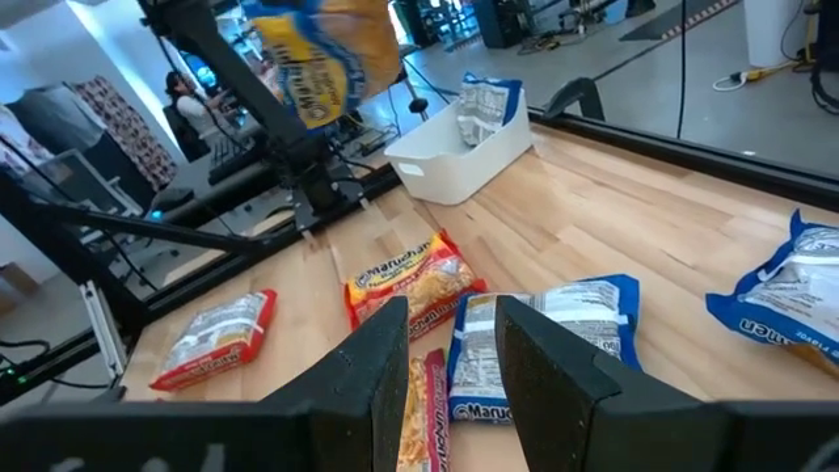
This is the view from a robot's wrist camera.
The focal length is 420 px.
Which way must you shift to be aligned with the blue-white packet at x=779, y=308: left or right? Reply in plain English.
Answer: Pretty sure it's right.
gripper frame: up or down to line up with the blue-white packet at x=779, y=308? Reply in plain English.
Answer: Shift down.
